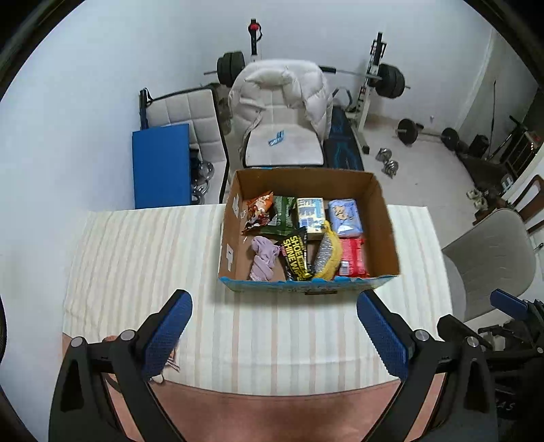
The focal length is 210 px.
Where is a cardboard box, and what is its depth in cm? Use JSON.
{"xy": [310, 181], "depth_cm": 43.7}
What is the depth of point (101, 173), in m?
0.532
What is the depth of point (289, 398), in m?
0.289
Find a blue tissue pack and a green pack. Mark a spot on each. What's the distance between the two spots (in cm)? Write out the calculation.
Blue tissue pack: pixel (346, 224), depth ≈ 41.7 cm
Green pack: pixel (280, 226), depth ≈ 41.3 cm
Offset in the image plane ≈ 13.8 cm
Depth offset = 41.7 − 41.3 = 0.4 cm
Distance = √(offset in the image plane² + depth offset²) = √(13.8² + 0.4²) = 13.8 cm
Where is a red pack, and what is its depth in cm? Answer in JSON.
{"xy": [352, 263], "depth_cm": 37.5}
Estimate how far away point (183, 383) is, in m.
0.300
